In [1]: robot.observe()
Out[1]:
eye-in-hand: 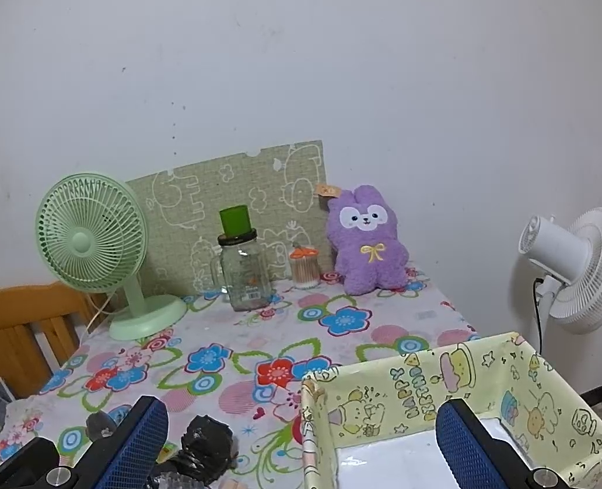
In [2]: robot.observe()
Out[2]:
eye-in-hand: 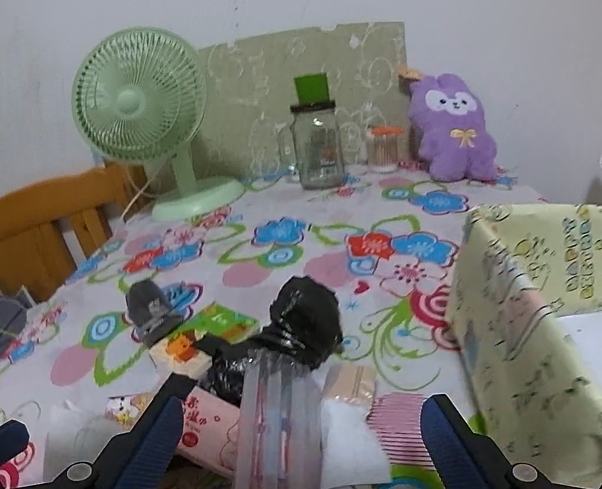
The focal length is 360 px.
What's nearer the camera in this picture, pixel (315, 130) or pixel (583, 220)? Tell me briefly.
Pixel (583, 220).
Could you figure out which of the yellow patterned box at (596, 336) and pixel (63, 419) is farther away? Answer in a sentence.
That's the yellow patterned box at (596, 336).
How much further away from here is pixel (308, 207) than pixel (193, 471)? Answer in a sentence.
Pixel (308, 207) is 13.4 inches farther back.
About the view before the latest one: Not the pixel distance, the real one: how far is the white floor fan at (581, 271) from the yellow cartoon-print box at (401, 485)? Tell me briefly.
About 24.9 inches.
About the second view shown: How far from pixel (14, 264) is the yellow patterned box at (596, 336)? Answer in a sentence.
I'd say 48.4 inches.
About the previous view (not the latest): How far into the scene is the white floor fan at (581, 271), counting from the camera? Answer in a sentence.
It's about 23.1 inches away.
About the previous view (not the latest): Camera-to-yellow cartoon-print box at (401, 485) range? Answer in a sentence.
The camera is 9.3 inches from the yellow cartoon-print box at (401, 485).
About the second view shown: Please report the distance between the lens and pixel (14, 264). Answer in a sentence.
The depth is 32.0 inches.
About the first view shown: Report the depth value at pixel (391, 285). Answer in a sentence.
The depth is 24.9 inches.
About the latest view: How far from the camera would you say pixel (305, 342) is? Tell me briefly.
Roughly 9.0 inches from the viewpoint.
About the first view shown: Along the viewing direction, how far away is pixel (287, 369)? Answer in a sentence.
The camera is 17.6 inches from pixel (287, 369).
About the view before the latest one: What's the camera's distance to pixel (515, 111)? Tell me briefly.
27.6 inches.
